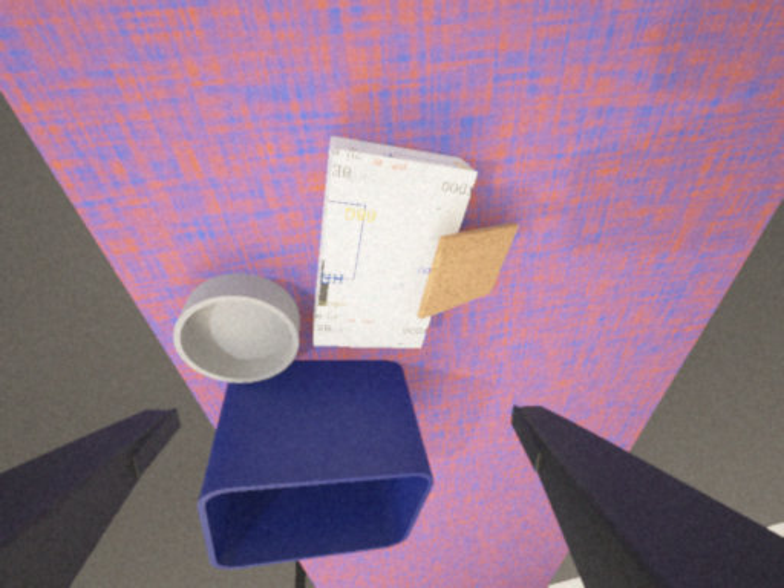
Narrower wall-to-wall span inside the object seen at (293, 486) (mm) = 112 millimetres
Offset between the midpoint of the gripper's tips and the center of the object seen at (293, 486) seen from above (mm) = 209 millimetres
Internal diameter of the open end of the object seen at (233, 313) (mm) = 73 millimetres
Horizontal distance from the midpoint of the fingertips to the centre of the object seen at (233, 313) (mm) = 118 millimetres
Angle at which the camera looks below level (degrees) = 53°
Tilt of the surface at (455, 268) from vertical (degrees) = 61°
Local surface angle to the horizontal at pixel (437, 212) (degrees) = 0°
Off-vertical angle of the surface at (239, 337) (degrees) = 90°
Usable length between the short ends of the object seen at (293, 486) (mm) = 145 millimetres
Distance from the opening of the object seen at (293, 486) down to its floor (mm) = 101 millimetres
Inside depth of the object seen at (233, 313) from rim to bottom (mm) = 21 millimetres
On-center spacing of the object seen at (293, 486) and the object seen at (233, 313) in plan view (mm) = 121 millimetres
